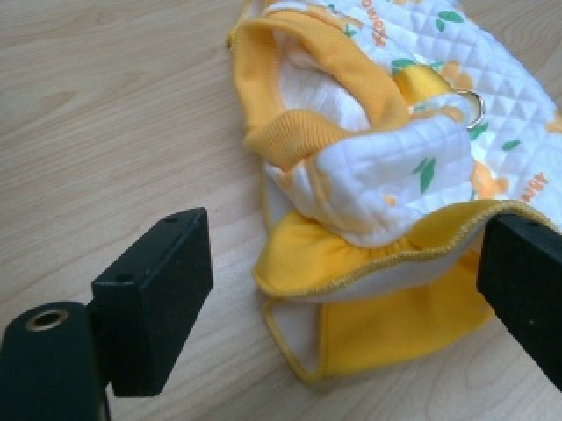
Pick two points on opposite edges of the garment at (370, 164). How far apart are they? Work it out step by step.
True span ≈ 15.2 cm
Opposite edges: (263, 206), (547, 97)
Span in the image = sqrt((547 - 263)^2 + (206 - 97)^2) = 304 px
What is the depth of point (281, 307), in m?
0.15
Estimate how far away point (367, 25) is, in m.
0.20
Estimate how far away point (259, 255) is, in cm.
16.6
